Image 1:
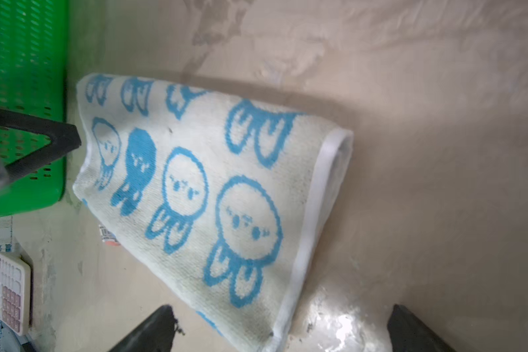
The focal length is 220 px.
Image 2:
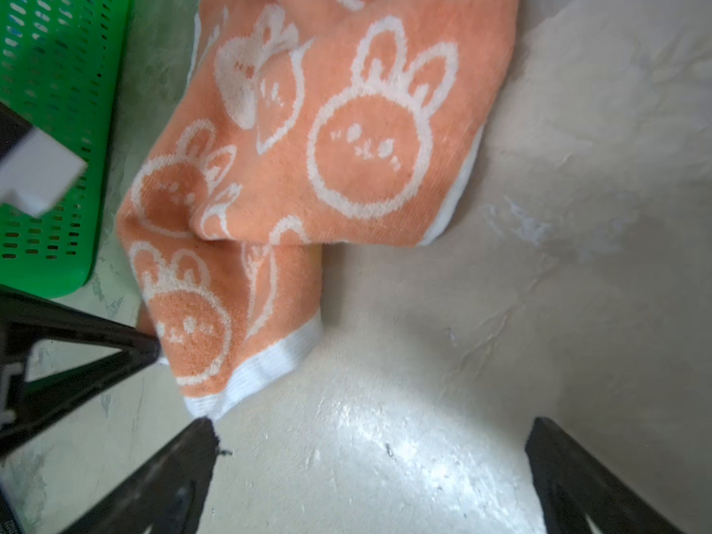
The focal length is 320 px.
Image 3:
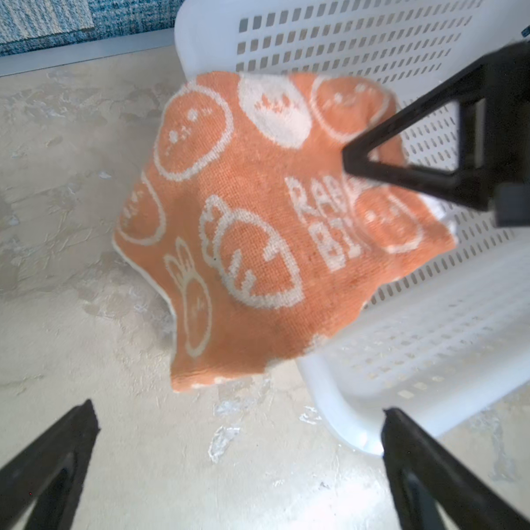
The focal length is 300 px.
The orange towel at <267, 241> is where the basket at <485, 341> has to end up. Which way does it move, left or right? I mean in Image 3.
left
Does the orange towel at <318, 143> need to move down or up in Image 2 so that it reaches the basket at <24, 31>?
up
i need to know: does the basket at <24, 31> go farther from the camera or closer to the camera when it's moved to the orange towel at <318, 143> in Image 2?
closer
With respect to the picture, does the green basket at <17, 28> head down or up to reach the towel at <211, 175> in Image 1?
down
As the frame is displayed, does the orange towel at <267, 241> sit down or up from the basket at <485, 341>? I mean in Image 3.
up
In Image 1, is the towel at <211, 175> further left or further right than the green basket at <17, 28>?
right
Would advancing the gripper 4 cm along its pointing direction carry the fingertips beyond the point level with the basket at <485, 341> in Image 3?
no
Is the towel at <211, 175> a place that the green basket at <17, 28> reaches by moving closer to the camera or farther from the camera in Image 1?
closer
